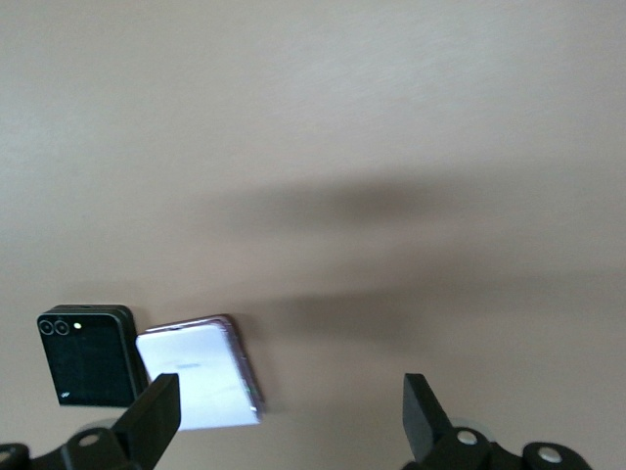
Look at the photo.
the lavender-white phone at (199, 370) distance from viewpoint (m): 0.274
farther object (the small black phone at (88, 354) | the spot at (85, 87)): small black phone at (88, 354)
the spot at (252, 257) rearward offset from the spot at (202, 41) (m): 0.036
